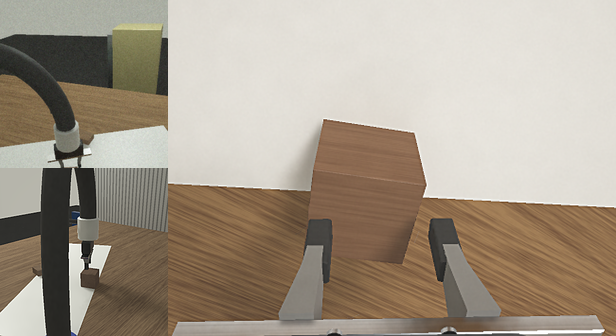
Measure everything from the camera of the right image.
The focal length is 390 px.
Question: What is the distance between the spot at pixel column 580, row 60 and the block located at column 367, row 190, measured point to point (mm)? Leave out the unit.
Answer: 129

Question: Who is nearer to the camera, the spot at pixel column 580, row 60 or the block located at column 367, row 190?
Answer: block located at column 367, row 190

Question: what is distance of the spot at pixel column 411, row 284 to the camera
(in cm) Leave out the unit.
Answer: 29

